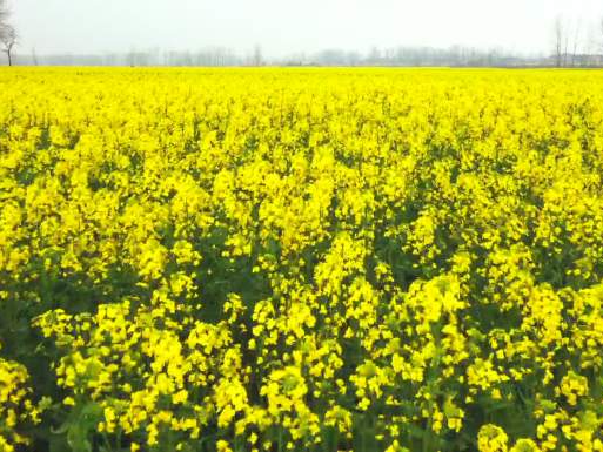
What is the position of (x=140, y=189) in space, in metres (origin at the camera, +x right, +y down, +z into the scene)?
(-2.26, -0.51, 7.94)

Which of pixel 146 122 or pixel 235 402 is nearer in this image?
pixel 235 402

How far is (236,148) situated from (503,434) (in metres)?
8.96

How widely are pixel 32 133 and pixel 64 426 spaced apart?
966 cm

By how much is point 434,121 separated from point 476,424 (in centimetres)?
1231

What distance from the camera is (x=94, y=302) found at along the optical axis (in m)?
6.22

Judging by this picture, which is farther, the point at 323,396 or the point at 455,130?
the point at 455,130

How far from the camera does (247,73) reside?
1629 inches

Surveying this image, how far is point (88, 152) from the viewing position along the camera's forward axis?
10.1m

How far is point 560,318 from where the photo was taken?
4.19 metres

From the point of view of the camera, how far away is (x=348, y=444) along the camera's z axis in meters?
4.21

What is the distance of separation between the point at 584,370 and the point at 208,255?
4470 mm

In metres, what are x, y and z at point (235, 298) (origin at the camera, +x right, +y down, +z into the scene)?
(-0.54, 0.60, 4.62)

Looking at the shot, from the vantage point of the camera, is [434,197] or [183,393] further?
[434,197]

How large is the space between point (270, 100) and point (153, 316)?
16319 millimetres

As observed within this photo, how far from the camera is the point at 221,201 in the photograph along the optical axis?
8600 millimetres

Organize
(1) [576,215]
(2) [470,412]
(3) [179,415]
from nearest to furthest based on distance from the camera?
(3) [179,415], (2) [470,412], (1) [576,215]

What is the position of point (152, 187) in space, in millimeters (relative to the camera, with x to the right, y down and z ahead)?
(-2049, -534, 7764)

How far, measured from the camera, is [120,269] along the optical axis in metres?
6.24

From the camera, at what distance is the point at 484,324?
5739 mm

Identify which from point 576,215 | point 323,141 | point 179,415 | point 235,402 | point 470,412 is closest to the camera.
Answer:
point 235,402

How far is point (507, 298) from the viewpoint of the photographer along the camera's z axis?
5.18 m

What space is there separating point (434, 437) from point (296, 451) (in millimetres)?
976
